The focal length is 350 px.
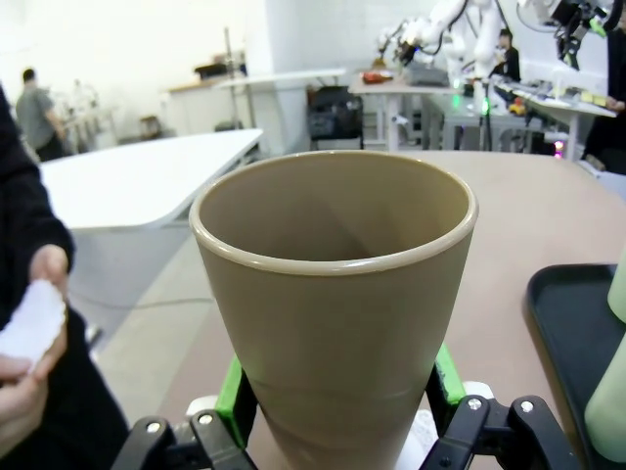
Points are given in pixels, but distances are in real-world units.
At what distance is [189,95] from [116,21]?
2094 millimetres

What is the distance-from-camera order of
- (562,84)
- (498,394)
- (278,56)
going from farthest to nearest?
(278,56) > (562,84) > (498,394)

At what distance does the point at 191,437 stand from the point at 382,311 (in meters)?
0.066

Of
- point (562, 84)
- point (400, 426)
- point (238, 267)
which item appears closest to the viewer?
point (238, 267)

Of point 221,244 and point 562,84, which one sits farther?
point 562,84

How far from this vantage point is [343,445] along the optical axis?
10.1cm

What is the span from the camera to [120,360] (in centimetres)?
129.3

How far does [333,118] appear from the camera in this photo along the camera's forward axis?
261.9cm

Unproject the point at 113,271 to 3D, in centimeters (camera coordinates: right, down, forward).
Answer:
(-117.8, 18.4, 189.9)

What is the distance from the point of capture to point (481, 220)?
0.415 metres

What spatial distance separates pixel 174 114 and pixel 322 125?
1783 millimetres

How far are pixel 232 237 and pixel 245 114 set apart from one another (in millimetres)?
3536

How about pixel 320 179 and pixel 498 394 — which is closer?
pixel 320 179

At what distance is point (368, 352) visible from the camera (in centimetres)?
7.6

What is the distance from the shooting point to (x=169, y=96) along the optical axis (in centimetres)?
333.3

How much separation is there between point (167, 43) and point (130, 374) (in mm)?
4227

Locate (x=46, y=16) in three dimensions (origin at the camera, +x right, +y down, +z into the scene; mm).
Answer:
(-4054, -3426, 3502)

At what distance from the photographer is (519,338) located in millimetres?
248

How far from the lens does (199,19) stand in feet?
12.178

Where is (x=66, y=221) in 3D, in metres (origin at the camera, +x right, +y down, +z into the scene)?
(-0.452, -0.035, 0.548)

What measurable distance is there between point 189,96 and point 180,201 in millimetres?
3255

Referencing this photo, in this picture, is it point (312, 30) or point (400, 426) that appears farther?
point (312, 30)

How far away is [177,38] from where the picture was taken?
384.5cm
